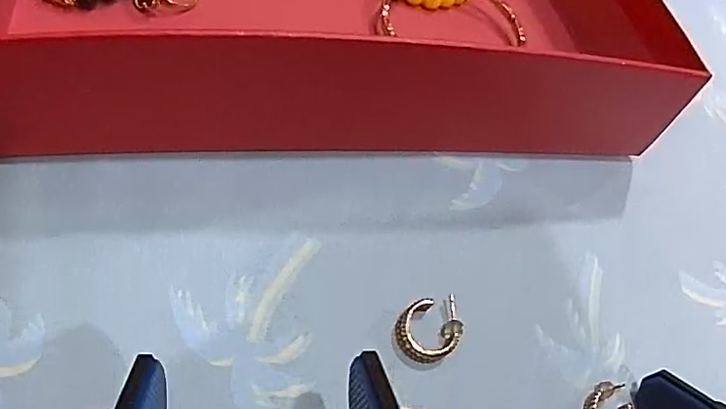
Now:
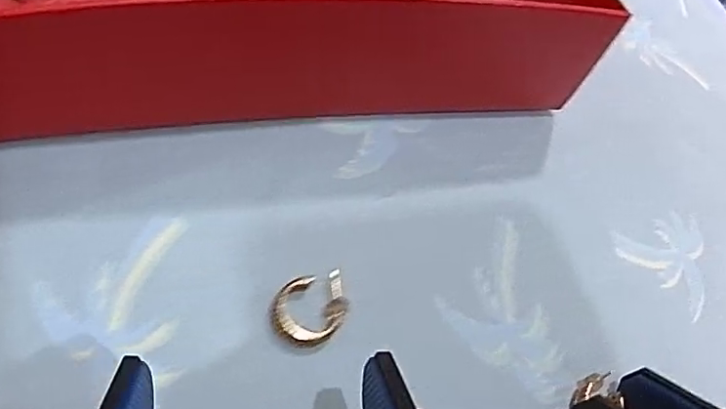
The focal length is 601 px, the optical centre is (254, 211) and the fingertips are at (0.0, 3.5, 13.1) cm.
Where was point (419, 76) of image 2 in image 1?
[527, 122]
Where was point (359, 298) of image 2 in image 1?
[468, 321]
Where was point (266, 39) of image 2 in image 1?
[388, 78]
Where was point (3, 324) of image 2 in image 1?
[141, 331]
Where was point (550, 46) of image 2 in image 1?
[637, 100]
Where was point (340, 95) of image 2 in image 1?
[450, 133]
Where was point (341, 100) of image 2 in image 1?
[451, 137]
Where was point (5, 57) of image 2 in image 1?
[136, 72]
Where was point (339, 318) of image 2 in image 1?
[455, 338]
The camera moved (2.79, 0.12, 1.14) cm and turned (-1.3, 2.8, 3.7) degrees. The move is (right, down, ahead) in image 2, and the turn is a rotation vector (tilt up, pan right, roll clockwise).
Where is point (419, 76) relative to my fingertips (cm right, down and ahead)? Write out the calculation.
Match in image 1: (527, 122)
Lens distortion: too large to triangulate
Depth by eye ≈ 16.7 cm
Right of the camera ≈ 4.8 cm
Down from the camera ≈ -3.9 cm
Offset = (right, down, depth) - fingertips = (4.8, -3.9, 16.7) - (0.0, 3.5, 13.1) = (4.8, -7.4, 3.6) cm
Is that point where the fingertips would close? no
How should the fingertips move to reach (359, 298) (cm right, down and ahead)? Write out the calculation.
Match in image 1: (468, 321)
Lens distortion: too large to triangulate
Depth by eye ≈ 15.5 cm
Right of the camera = (x - centre x) * depth / focal length = (359 - 254) * 15.5 / 601 = 2.7 cm
Down from the camera = (y - centre y) * depth / focal length = (298 - 211) * 15.5 / 601 = 2.2 cm
Offset = (right, down, depth) - fingertips = (2.7, 2.2, 15.5) - (0.0, 3.5, 13.1) = (2.7, -1.3, 2.4) cm
Is that point where the fingertips would close? no
